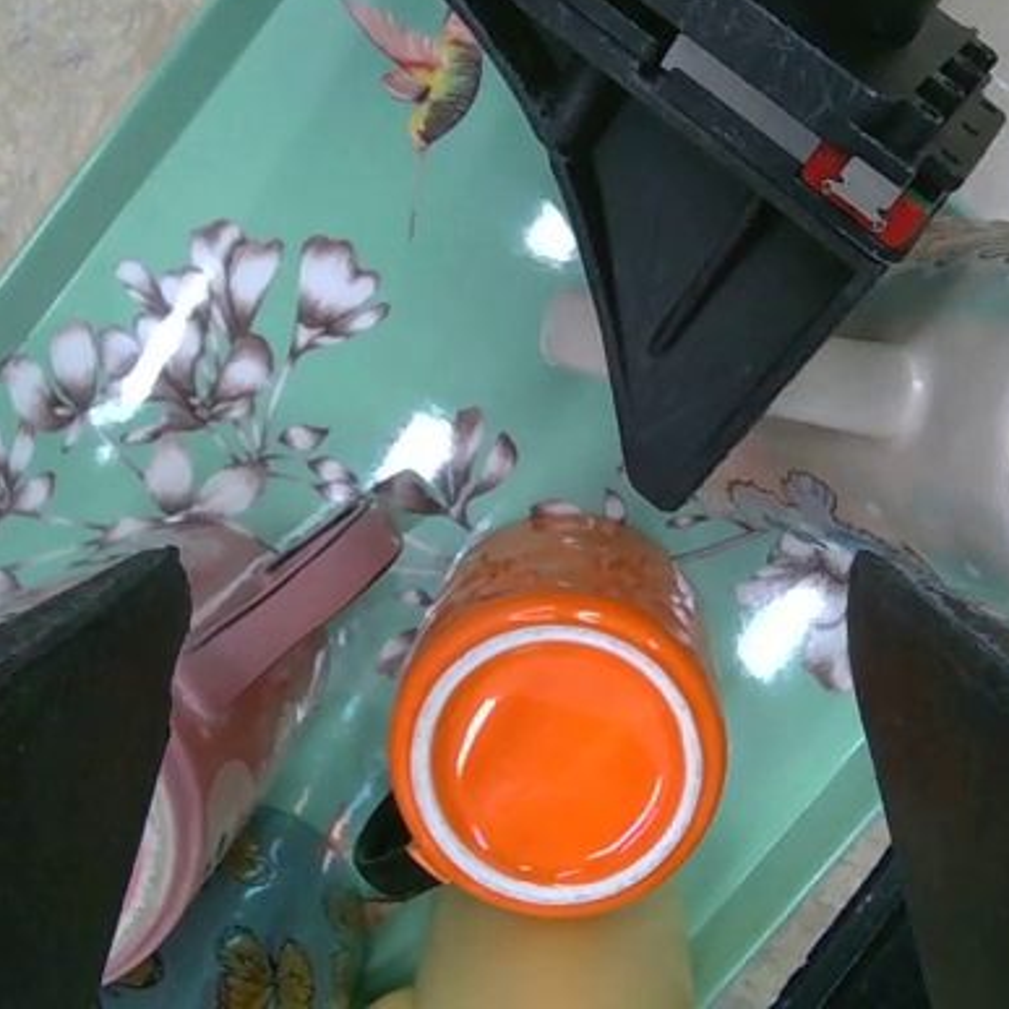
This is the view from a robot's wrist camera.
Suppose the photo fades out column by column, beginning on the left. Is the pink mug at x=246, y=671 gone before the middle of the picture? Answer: yes
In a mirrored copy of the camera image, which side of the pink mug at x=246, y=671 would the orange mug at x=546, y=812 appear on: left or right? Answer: left
